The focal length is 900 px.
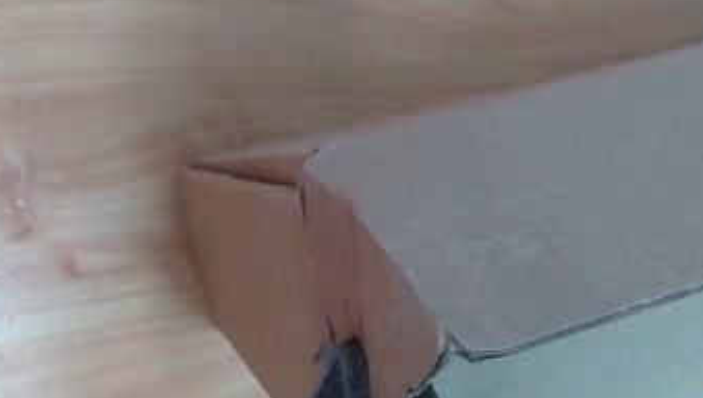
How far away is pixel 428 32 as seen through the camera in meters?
0.346

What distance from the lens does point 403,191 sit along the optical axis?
0.136 meters

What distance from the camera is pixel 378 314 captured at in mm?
132

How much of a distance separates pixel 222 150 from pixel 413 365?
21.5 centimetres

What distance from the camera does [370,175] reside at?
0.140 m

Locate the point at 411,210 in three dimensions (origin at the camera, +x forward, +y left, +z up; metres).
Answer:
(0.132, -0.009, -0.002)

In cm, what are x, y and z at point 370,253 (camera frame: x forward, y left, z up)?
(13.0, -0.3, -0.8)

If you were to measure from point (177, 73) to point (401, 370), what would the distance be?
0.713 ft

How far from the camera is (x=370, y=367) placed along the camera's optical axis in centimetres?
13.6

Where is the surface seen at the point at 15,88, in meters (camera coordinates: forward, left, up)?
(0.306, 0.112, 0.037)

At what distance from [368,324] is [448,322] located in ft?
0.085

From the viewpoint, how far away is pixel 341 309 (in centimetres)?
15.0

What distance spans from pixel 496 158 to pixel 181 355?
20.9cm

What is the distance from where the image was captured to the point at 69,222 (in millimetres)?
311

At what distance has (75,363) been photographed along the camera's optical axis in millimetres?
312

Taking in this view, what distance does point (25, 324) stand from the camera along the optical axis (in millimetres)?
308

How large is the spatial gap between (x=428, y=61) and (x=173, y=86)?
9.6 cm

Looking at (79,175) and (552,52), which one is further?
(552,52)

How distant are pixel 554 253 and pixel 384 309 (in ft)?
0.084
